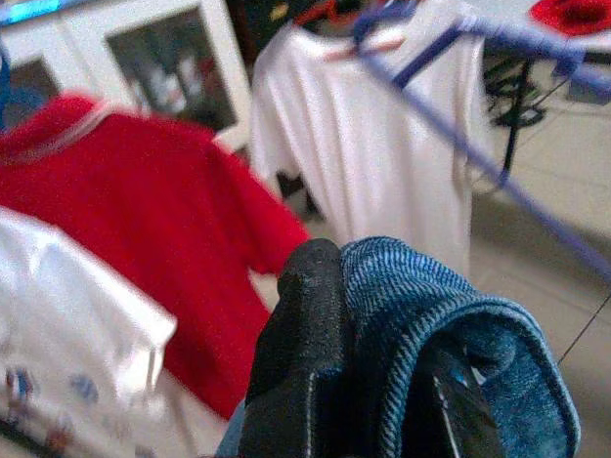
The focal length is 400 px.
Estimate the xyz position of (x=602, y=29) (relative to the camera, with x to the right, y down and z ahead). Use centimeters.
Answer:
(39.8, -26.8, 52.6)

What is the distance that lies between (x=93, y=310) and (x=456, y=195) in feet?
2.042

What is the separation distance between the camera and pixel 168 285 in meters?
0.476

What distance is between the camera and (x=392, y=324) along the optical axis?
6.1cm

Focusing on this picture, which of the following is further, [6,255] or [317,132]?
[317,132]

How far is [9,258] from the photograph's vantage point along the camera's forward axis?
355 millimetres

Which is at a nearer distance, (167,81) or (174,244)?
(174,244)

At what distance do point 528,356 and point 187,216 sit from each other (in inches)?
15.15

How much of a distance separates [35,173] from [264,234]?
0.765 feet

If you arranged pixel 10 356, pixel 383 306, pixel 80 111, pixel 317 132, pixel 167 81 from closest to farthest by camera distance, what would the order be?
pixel 383 306
pixel 80 111
pixel 10 356
pixel 317 132
pixel 167 81

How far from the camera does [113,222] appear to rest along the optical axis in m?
0.424

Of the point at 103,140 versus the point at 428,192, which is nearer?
the point at 103,140

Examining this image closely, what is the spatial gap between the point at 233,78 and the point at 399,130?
22.64 inches

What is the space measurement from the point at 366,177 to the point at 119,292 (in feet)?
1.556

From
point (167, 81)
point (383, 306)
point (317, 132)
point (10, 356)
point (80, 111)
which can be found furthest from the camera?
point (167, 81)

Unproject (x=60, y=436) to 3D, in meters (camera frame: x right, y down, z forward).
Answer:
(-0.358, 0.303, 0.586)

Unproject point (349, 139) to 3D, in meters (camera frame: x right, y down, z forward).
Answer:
(0.076, -0.155, 0.687)

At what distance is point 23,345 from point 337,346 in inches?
21.20

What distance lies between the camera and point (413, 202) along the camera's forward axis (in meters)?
0.759

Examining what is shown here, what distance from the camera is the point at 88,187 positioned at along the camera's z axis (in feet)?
1.313

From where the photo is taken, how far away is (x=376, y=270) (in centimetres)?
7.5

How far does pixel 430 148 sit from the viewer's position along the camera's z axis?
0.686m

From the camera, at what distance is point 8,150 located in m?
0.387
